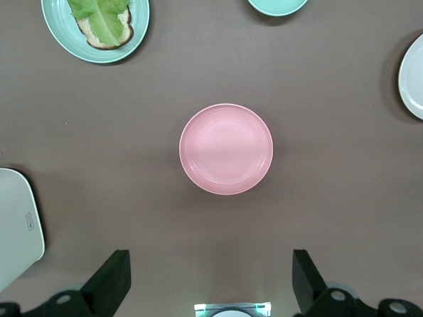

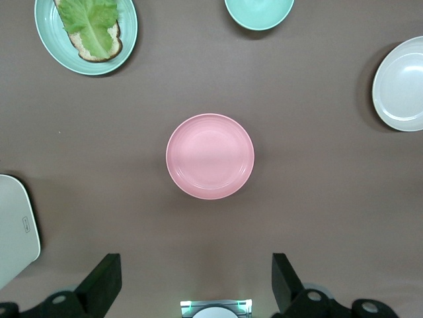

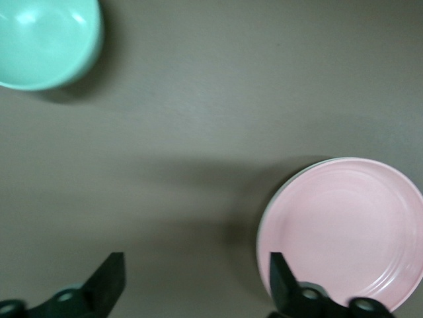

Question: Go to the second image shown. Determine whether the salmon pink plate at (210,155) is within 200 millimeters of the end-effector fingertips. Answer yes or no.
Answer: No

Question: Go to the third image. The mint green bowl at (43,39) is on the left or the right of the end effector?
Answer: Left

